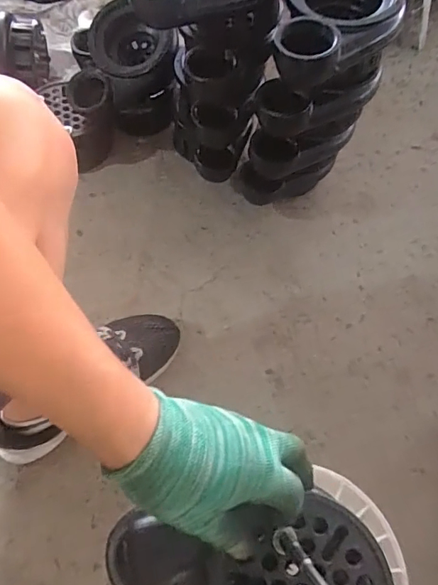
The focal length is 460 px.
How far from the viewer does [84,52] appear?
32.30 inches

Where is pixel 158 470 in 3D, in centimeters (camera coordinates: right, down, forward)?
(-3.6, 10.6, 28.3)

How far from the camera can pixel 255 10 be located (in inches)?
22.91

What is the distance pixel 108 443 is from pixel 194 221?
0.582 metres

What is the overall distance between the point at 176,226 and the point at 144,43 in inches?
12.90

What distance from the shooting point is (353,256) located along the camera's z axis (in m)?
0.818

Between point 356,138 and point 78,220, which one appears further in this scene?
point 356,138

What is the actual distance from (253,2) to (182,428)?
0.528 metres

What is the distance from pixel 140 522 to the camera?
0.413 m

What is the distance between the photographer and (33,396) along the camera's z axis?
10.23 inches

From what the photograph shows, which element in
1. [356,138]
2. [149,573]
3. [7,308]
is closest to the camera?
[7,308]

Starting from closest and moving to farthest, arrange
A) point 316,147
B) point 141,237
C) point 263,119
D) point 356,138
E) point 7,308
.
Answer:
point 7,308 → point 263,119 → point 316,147 → point 141,237 → point 356,138

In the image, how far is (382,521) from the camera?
0.461 m

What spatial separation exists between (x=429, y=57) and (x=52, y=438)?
1068mm

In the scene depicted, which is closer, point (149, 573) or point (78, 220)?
point (149, 573)

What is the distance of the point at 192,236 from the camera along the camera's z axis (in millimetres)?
808

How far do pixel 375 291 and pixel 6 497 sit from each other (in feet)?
2.099

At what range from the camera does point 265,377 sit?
72.7cm

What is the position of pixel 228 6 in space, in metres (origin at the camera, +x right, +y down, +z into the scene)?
(0.012, -0.355, 0.554)

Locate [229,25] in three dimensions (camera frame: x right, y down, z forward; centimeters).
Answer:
(1.4, -35.6, 59.8)

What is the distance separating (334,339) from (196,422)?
0.492 m

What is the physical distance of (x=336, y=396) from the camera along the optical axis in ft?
2.363

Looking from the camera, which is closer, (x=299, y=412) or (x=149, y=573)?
(x=149, y=573)
